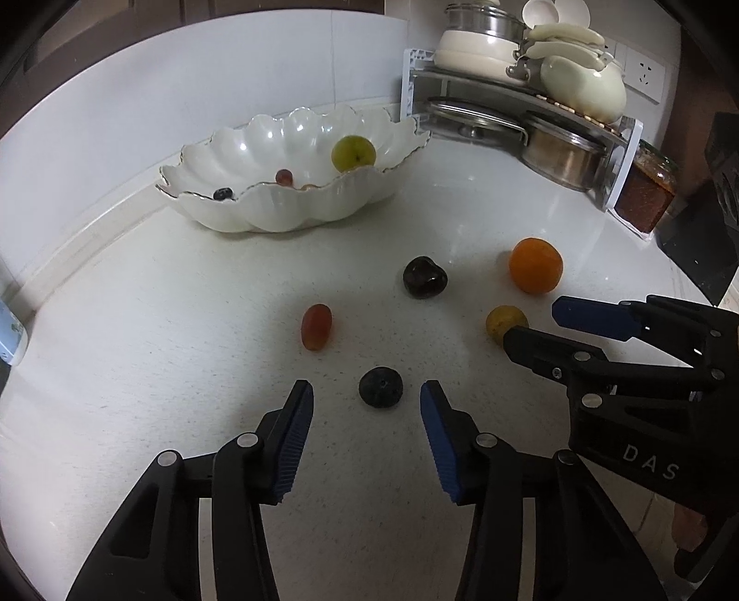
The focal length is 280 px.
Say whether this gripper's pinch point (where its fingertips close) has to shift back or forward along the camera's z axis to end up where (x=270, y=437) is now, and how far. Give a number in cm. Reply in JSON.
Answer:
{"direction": "back", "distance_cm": 5.3}

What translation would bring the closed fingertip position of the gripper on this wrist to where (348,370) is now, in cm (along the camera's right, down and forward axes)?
(-1.0, -0.3, 2.7)

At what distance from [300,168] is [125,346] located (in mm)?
278

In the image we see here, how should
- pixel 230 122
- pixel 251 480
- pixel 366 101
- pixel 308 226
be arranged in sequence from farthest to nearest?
1. pixel 366 101
2. pixel 230 122
3. pixel 308 226
4. pixel 251 480

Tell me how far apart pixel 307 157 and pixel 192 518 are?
1.266 feet

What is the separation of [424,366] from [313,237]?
5.70 inches

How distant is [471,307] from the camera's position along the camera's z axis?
18.6 cm

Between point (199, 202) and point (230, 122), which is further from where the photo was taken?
point (230, 122)

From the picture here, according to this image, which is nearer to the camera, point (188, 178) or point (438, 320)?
point (438, 320)

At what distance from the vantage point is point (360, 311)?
18.4 centimetres

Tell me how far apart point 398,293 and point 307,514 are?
0.147m

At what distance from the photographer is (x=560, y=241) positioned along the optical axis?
0.797 ft

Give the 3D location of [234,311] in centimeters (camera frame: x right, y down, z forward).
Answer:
(-9.2, -0.1, 18.4)

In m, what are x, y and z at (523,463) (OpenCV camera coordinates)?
(0.046, 0.043, 0.065)

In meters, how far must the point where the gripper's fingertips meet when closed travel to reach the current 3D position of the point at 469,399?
0.060

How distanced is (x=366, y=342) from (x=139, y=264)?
9.97 inches

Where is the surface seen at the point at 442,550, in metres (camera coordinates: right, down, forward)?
(0.036, 0.111, 0.095)

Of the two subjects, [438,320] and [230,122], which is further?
[230,122]

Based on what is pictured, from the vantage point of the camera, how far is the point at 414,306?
187 millimetres

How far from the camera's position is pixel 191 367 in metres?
0.155

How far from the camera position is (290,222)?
20.1 cm

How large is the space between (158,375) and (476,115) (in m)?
0.517

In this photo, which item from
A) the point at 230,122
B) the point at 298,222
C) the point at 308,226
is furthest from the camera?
the point at 230,122

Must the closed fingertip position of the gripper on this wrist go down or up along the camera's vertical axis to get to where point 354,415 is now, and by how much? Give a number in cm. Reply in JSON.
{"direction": "down", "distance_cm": 1.8}

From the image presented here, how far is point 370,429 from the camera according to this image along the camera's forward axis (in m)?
0.136

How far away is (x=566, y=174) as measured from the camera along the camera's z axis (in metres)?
0.327

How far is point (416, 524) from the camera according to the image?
10.5 centimetres
